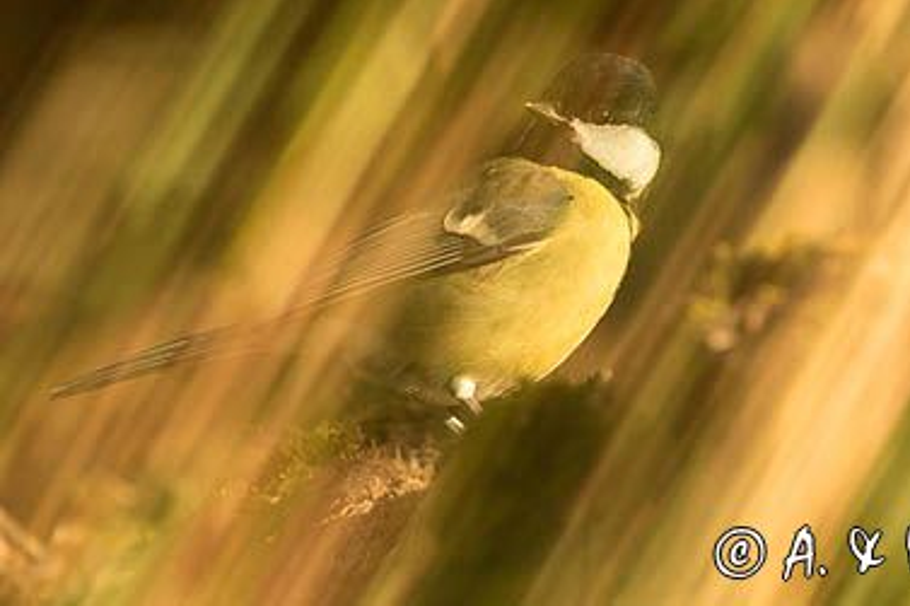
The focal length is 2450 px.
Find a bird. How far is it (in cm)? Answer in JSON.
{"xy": [486, 257], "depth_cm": 49.0}
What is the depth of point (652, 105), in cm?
49.5
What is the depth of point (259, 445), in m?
0.480
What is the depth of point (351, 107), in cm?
49.2
